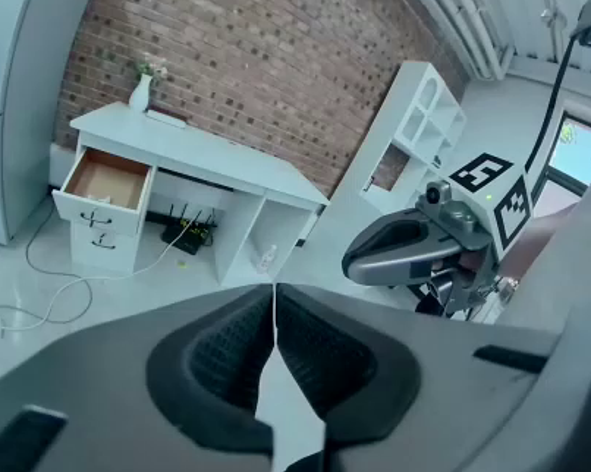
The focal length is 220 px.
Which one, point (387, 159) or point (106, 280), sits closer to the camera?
point (106, 280)

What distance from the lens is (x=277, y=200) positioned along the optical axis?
1155 mm

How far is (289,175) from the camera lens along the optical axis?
1430mm

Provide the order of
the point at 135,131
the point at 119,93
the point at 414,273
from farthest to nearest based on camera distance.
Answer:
1. the point at 119,93
2. the point at 135,131
3. the point at 414,273

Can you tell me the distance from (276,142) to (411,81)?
4.166 feet

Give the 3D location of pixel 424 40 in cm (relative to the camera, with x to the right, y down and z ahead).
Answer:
(135.9, -182.7, 149.0)

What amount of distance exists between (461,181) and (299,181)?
4.206 ft

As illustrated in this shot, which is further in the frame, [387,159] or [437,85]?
[387,159]

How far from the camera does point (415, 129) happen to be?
1.72m

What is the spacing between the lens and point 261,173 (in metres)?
1.18

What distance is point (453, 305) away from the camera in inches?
9.41

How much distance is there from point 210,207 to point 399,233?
61.51 inches

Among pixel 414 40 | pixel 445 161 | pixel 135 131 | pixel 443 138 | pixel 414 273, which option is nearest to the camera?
pixel 414 273

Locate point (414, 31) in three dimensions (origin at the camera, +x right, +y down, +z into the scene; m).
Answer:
(1.194, -1.820, 1.391)

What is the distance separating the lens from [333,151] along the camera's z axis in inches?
73.13

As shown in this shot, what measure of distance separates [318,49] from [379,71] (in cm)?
64.7

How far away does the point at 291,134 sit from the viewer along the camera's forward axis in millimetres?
1581

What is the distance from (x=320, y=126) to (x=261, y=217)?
87.9cm

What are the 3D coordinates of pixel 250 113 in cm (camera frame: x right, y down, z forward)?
(-31.1, -83.6, 134.6)

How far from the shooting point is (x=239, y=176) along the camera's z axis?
3.271ft

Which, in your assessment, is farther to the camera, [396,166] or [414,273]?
[396,166]

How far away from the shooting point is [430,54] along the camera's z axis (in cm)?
162.5

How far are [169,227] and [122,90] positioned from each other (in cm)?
99.8
